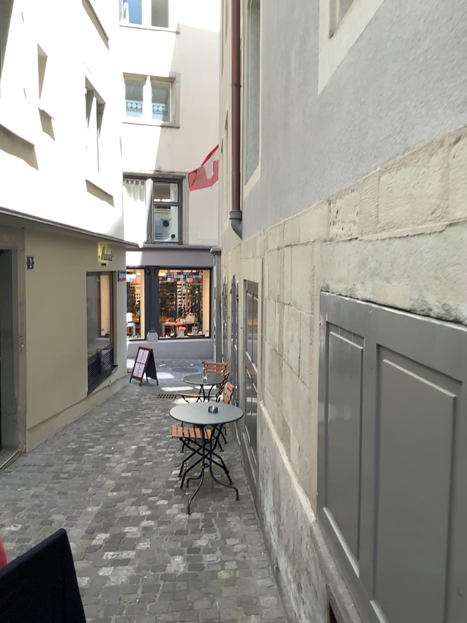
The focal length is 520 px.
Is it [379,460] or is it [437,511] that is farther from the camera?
[379,460]

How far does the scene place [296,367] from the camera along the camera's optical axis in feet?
7.69

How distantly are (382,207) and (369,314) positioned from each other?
0.89 ft

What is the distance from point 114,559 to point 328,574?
199cm

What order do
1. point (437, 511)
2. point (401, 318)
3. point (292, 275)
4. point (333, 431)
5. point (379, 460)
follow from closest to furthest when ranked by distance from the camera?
point (437, 511) → point (401, 318) → point (379, 460) → point (333, 431) → point (292, 275)

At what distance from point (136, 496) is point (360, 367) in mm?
3399

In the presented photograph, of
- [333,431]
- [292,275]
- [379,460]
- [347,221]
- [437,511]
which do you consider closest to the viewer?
[437,511]

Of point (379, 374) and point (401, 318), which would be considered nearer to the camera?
point (401, 318)

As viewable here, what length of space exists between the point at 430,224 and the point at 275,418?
2.16m

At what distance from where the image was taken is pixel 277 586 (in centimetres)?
272

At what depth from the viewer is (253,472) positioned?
4332 millimetres

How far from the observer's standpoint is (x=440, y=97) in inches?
38.0

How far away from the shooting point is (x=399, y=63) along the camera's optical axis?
1.17 meters

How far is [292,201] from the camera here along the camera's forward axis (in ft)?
8.15

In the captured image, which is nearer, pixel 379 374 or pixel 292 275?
pixel 379 374

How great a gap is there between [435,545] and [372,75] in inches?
44.1

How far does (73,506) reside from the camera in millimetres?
4117

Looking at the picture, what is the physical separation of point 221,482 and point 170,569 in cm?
148

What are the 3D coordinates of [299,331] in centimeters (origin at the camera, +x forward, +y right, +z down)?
(230, 29, 9)

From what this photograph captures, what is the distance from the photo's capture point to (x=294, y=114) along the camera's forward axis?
2.42 metres

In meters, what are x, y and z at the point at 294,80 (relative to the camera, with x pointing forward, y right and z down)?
(2.43, 0.28, -1.07)

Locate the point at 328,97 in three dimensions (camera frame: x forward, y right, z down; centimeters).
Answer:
(180, 33, -74)

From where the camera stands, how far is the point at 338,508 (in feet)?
5.41
